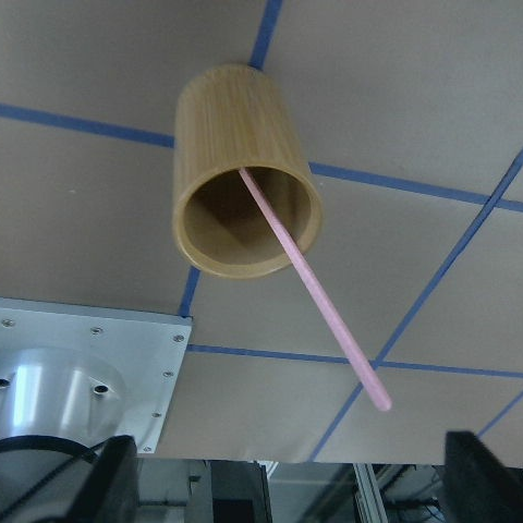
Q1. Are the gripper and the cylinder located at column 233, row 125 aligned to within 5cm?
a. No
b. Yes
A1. a

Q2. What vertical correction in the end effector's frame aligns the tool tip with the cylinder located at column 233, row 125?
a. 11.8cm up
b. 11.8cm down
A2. a

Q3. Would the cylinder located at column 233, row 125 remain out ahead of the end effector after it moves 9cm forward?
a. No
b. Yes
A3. b

